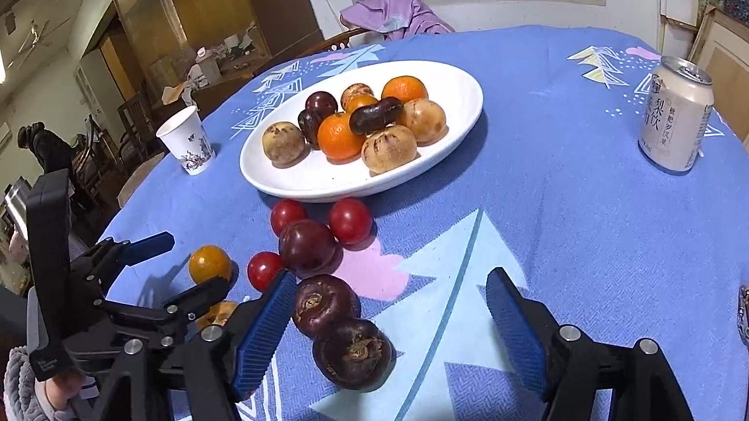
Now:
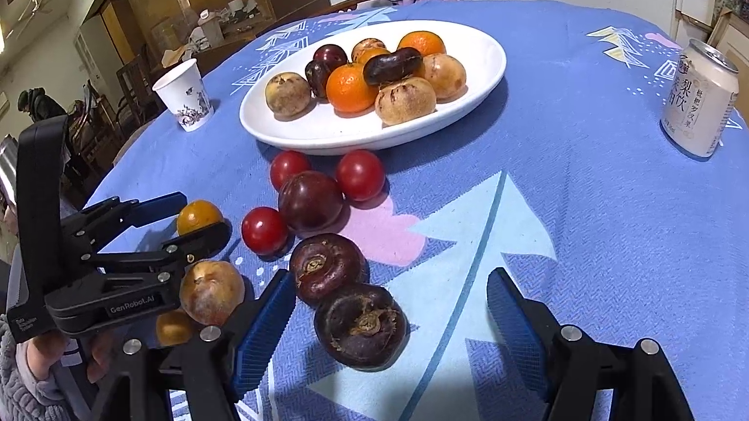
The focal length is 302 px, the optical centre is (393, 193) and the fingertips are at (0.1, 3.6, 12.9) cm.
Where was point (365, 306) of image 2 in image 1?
[354, 337]
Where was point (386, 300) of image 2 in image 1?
[372, 331]
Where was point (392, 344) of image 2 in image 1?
[379, 368]
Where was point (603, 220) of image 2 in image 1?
[575, 248]
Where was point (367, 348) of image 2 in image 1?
[357, 371]
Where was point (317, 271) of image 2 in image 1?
[314, 307]
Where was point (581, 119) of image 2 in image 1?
[558, 149]
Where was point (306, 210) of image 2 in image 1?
[303, 255]
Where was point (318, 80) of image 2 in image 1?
[310, 129]
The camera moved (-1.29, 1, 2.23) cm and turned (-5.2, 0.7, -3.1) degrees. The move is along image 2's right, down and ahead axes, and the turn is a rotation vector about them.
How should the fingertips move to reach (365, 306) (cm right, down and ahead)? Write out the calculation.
Same point in image 1: (354, 337)
Lens distortion: too large to triangulate
Estimated depth ≈ 12.2 cm
Right of the camera ≈ -1.2 cm
Down from the camera ≈ 4.8 cm
Offset = (right, down, depth) − fingertips = (-1.2, 4.8, 12.2) − (0.1, 3.6, 12.9) = (-1.3, 1.2, -0.7) cm
Would the fingertips close on that exact spot? yes
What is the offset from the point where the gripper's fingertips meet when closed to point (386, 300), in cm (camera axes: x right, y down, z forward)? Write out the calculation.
Same point in image 1: (372, 331)
Lens distortion: too large to triangulate
Estimated depth ≈ 12.5 cm
Right of the camera ≈ -0.3 cm
Down from the camera ≈ 4.7 cm
Offset = (right, down, depth) − fingertips = (-0.3, 4.7, 12.5) − (0.1, 3.6, 12.9) = (-0.4, 1.1, -0.4) cm
Would the fingertips close on that exact spot? yes
